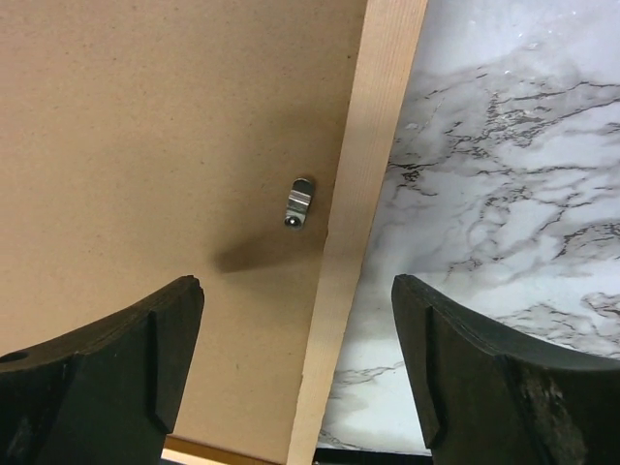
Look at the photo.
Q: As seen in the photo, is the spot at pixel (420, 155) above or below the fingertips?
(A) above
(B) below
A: A
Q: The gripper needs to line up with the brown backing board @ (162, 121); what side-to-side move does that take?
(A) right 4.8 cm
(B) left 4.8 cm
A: B
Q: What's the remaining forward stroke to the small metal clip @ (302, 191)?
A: 2.1 cm
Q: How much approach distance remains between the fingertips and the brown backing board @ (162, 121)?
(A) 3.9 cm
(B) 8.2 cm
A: A
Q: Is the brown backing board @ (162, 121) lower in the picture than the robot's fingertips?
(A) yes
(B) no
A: B
